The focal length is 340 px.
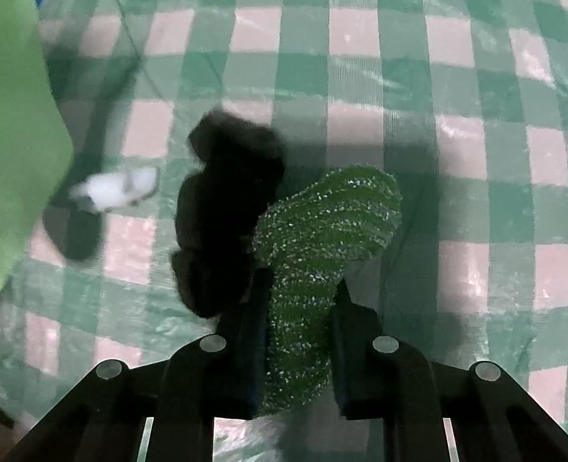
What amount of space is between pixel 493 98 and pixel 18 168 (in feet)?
0.80

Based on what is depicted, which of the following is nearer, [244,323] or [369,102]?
[244,323]

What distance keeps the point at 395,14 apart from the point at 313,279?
0.557 feet

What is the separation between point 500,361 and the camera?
0.14m

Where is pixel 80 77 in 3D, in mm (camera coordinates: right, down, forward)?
(-139, -99, 181)

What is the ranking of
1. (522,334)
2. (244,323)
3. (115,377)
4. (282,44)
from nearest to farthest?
1. (115,377)
2. (244,323)
3. (522,334)
4. (282,44)

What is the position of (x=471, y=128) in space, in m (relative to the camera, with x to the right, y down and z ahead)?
(0.102, -0.054, 0.158)

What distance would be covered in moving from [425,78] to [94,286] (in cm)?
21.9

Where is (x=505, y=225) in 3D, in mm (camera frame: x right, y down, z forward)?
(116, 0, 151)

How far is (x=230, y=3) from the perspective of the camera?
0.587 feet

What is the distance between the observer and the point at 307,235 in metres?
0.10

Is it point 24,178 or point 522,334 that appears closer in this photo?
point 24,178

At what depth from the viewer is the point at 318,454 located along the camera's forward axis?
137 mm

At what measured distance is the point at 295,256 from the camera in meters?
0.10

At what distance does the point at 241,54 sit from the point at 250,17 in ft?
0.09

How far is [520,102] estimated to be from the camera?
154 mm

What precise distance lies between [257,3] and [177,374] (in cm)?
20.5

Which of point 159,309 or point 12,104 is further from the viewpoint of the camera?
point 159,309

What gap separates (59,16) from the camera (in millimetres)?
183

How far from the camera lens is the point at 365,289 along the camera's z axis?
0.16 metres

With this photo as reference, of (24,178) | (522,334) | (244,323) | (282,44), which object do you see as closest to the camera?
(244,323)

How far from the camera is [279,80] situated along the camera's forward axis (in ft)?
0.57

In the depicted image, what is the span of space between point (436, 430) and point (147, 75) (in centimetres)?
21.7
